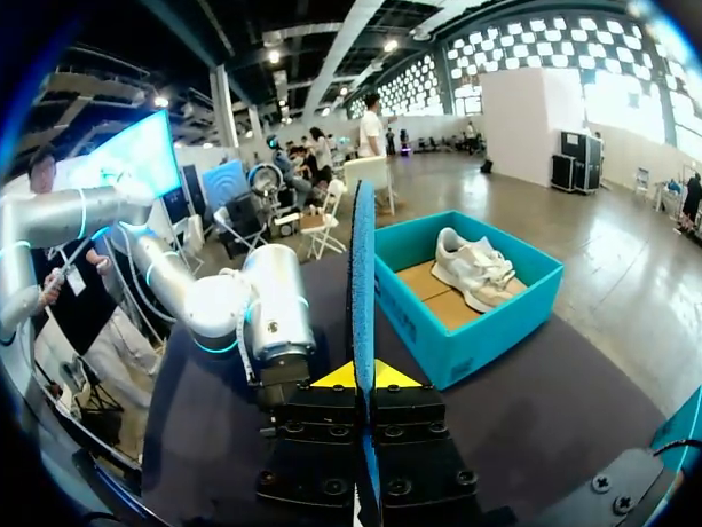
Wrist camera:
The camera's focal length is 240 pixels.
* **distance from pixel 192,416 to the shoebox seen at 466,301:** 25.5 inches
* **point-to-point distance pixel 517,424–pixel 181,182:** 83.6 inches
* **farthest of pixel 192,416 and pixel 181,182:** pixel 181,182
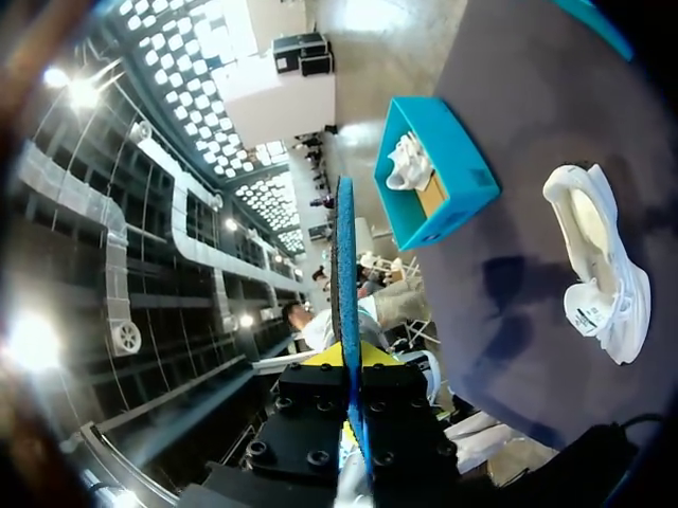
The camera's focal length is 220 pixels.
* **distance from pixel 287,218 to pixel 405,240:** 312.1 inches
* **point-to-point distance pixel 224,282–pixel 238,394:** 134.0 inches
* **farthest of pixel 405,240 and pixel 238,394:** pixel 238,394
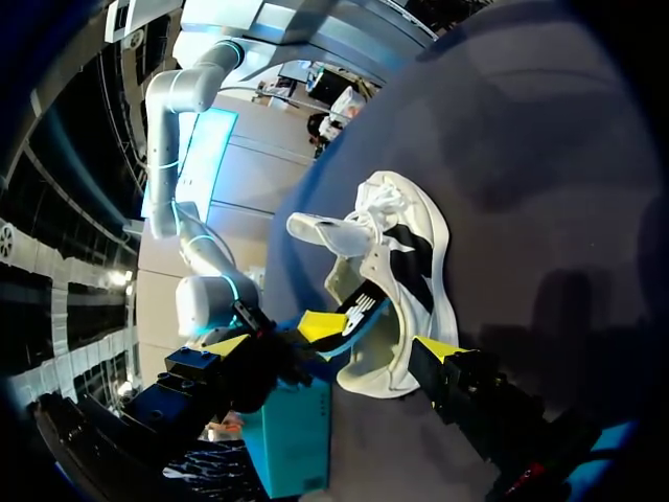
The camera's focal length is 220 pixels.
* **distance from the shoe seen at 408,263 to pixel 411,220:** 2.2 inches
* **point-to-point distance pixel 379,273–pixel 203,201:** 73.6 inches
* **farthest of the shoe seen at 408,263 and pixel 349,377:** the shoe seen at 408,263
